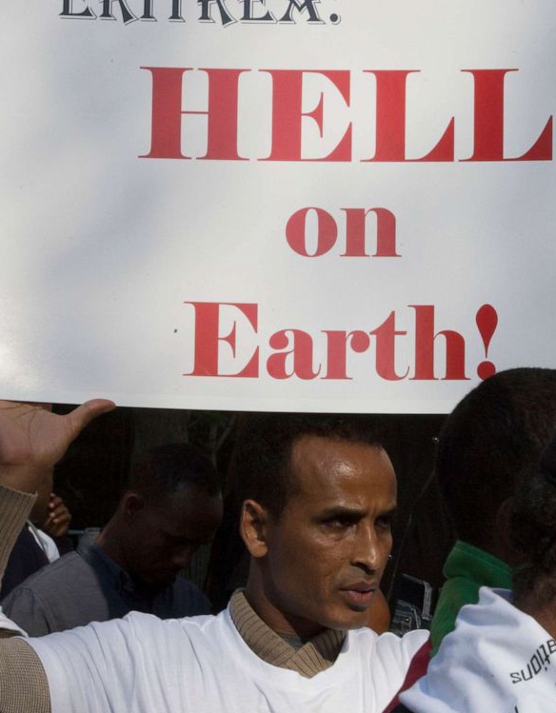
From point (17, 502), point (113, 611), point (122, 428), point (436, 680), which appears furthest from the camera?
point (122, 428)

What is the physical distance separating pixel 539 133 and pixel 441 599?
3.93ft

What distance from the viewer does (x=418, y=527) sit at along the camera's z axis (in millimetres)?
6746

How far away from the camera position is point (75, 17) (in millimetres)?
4760

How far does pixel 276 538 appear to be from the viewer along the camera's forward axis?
14.8 feet

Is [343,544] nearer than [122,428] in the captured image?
Yes

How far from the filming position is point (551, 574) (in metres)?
2.47

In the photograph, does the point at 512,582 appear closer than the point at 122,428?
Yes

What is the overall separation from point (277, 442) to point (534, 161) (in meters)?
0.68

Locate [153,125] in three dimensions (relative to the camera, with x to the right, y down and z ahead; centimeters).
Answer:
(-22, -41, 472)

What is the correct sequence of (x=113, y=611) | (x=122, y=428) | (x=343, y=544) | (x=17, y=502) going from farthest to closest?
(x=122, y=428) → (x=113, y=611) → (x=343, y=544) → (x=17, y=502)

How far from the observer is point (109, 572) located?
24.7 ft

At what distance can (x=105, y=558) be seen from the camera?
7.61 meters

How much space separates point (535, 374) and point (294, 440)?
0.66 m

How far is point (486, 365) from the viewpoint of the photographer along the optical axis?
14.9 ft

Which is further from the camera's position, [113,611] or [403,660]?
[113,611]

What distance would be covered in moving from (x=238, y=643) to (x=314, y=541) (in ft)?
1.03

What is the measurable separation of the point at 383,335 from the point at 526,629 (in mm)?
2236

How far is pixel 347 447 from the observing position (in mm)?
4620

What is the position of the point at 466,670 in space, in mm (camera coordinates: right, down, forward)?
(172, 288, 2407)

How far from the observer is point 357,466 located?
455 cm

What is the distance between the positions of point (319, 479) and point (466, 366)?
322 mm

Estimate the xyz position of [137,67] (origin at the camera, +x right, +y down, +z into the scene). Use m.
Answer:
(-0.25, -0.52, 4.74)
